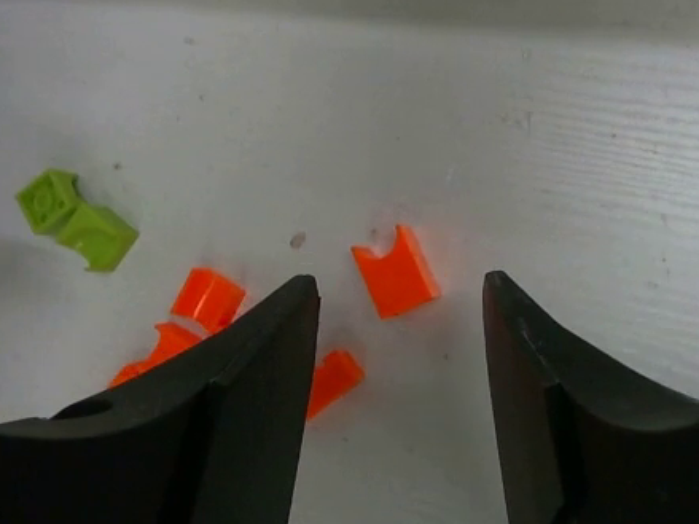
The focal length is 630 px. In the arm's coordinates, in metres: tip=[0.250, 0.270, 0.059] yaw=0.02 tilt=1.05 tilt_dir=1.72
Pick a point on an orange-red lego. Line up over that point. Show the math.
Orange-red lego: pixel (398, 279)
Going straight down, the gripper lands at: (426, 290)
Error right in the picture ≈ -0.008 m
Error up in the picture ≈ 0.003 m
Picture right, in the arm's axes = (cos(yaw), sin(yaw)) = (cos(0.02), sin(0.02)) = (1.000, 0.020)
Picture up, in the arm's axes = (-sin(yaw), cos(yaw)) = (-0.020, 1.000)
Move = error right × picture right + error up × picture up = -0.008 × (1.000, 0.020) + 0.003 × (-0.020, 1.000) = (-0.008, 0.003) m
New position = tip + move = (0.250, 0.270) + (-0.008, 0.003) = (0.242, 0.273) m
Length of the move = √((-0.008)² + 0.003²) = 0.009 m
Lined up already (within 0.02 m)? 0.009 < 0.02, so yes
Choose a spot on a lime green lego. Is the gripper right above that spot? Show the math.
Lime green lego: pixel (48, 199)
Going straight down, the gripper lands at: (426, 290)
Error right in the picture ≈ -0.122 m
Error up in the picture ≈ 0.030 m
Picture right, in the arm's axes = (cos(yaw), sin(yaw)) = (cos(0.02), sin(0.02)) = (1.000, 0.020)
Picture up, in the arm's axes = (-sin(yaw), cos(yaw)) = (-0.020, 1.000)
Move = error right × picture right + error up × picture up = -0.122 × (1.000, 0.020) + 0.030 × (-0.020, 1.000) = (-0.123, 0.028) m
New position = tip + move = (0.250, 0.270) + (-0.123, 0.028) = (0.127, 0.298) m
Length of the move = √((-0.123)² + 0.028²) = 0.126 m
Lined up (within 0.02 m)? 0.126 ≥ 0.02, so no
